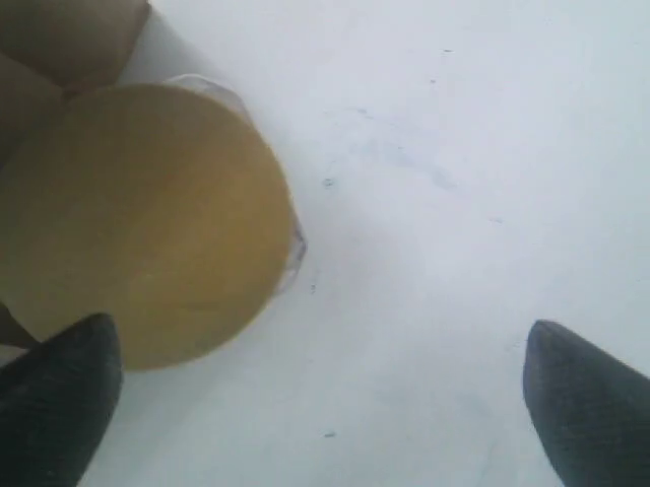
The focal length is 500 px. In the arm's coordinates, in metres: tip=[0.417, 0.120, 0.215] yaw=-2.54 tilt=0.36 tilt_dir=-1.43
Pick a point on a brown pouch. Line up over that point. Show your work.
Brown pouch: pixel (77, 43)
Where the gripper would land: (263, 259)
Gap right in the picture ≈ -0.088 m
Gap up in the picture ≈ 0.104 m
Picture right, in the arm's axes = (cos(yaw), sin(yaw)) = (cos(-2.54), sin(-2.54)) = (-0.824, -0.566)
Picture up, in the arm's axes = (-sin(yaw), cos(yaw)) = (0.566, -0.824)
Move = gap right × picture right + gap up × picture up = -0.088 × (-0.824, -0.566) + 0.104 × (0.566, -0.824) = (0.131, -0.036) m
Target = tip + move = (0.417, 0.120) + (0.131, -0.036) = (0.548, 0.084) m
Distance to move = √(0.131² + (-0.036)²) = 0.136 m
Already lined up (within 0.02 m)? 0.136 ≥ 0.02, so no
